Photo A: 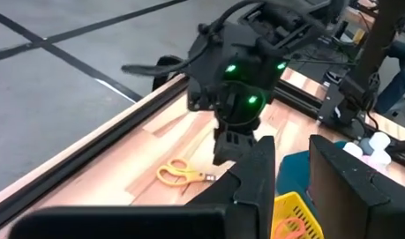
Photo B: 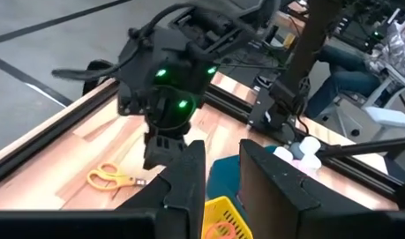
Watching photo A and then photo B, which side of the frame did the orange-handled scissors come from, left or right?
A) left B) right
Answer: B)
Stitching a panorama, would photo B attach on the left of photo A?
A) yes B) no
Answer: B)
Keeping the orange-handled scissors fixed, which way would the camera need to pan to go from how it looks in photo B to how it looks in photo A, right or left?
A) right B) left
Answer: B)
